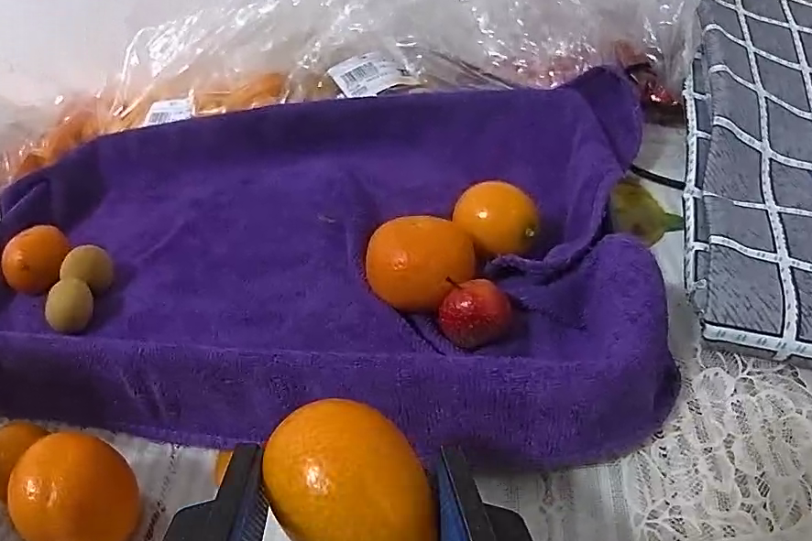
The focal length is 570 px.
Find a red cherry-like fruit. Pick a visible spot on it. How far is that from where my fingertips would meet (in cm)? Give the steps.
Where the fingertips would meet: at (351, 474), depth ≈ 12.9 cm
Red cherry-like fruit: at (477, 308), depth ≈ 18.0 cm
Ahead = object depth − fingertip depth = 18.0 − 12.9 = 5.1 cm
Right of the fingertips ≈ 4.1 cm
Down from the fingertips ≈ -4.0 cm
Total distance = √(ahead² + right² + down²) = √(5.1² + 4.1² + (-4.0)²) = 7.7 cm
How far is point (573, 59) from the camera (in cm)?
29.8
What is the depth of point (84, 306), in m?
0.24
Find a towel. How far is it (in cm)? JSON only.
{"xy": [237, 311], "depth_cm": 23.5}
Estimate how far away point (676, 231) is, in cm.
22.7
